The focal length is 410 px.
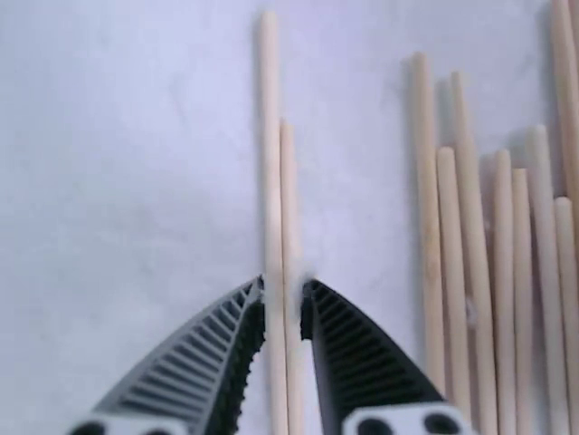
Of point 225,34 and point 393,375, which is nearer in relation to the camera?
point 393,375

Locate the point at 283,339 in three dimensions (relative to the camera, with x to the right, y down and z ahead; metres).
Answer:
(-0.002, 0.042, 0.143)

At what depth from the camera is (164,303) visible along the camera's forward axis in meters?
0.14

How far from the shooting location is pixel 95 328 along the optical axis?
5.81 inches

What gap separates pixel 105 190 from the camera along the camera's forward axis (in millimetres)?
139

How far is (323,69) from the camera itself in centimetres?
13.0

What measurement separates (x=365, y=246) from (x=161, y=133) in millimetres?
78

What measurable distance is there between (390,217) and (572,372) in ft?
0.27

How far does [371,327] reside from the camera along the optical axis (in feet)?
0.34

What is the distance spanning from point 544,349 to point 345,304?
80mm

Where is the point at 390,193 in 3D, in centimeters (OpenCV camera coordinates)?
(3.3, -0.8, 13.4)

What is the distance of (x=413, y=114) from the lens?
13.0cm

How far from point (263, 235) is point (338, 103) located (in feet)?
0.16

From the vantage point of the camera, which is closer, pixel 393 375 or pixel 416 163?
pixel 393 375

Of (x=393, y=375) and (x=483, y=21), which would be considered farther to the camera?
(x=483, y=21)

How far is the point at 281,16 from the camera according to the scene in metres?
0.13

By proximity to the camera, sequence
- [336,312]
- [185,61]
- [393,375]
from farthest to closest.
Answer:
[185,61], [336,312], [393,375]

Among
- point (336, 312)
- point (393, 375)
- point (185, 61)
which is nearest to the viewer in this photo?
point (393, 375)

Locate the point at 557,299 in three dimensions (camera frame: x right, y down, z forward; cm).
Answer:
(8.8, 2.7, 13.5)

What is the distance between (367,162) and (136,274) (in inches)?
3.48

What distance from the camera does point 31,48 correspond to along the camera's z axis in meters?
0.13

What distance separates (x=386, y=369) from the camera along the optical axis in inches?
3.56

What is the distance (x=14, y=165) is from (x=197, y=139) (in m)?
0.06
